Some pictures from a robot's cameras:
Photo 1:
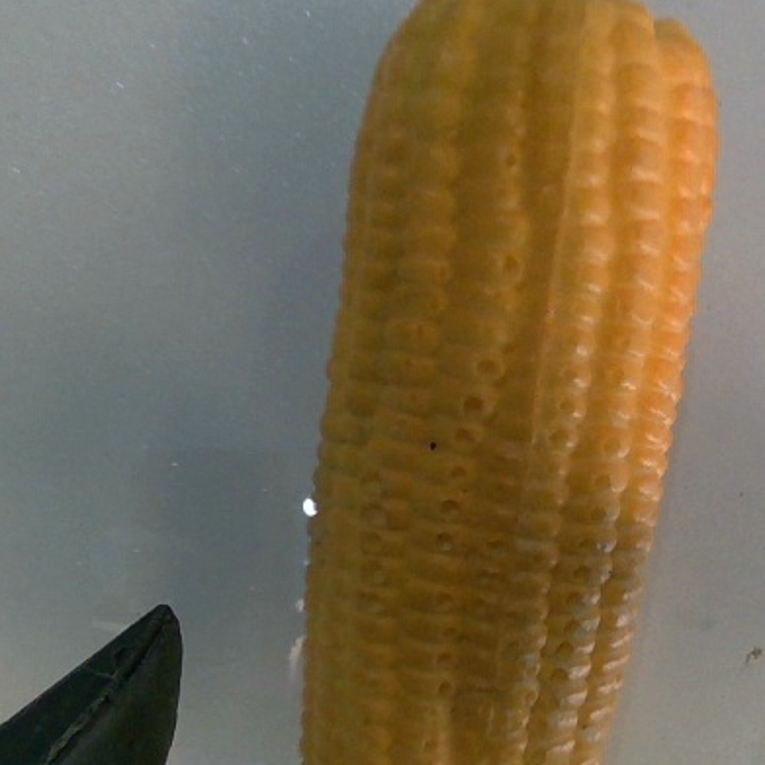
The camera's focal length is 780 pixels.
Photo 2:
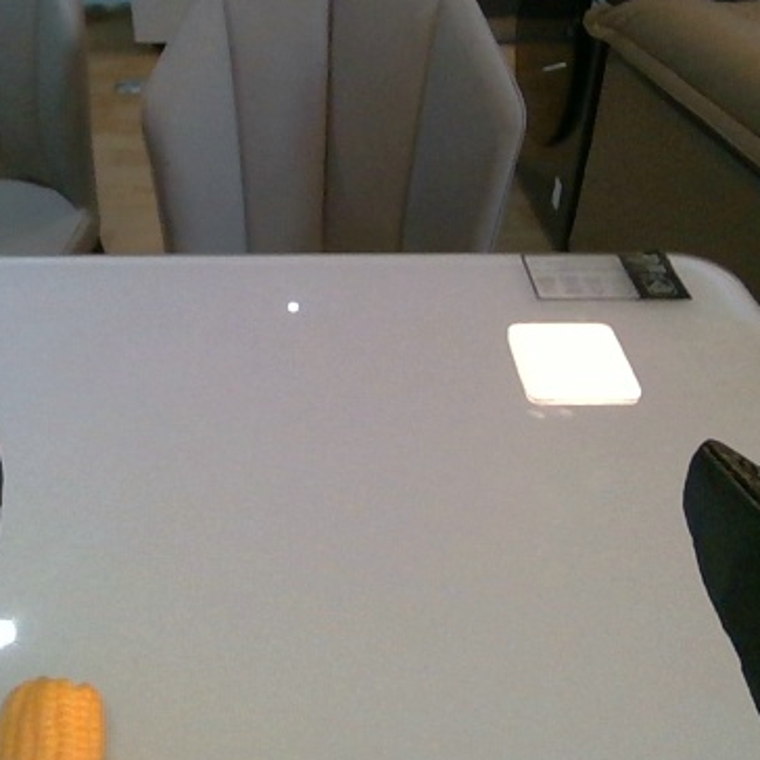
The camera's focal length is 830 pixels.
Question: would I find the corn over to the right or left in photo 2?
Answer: left

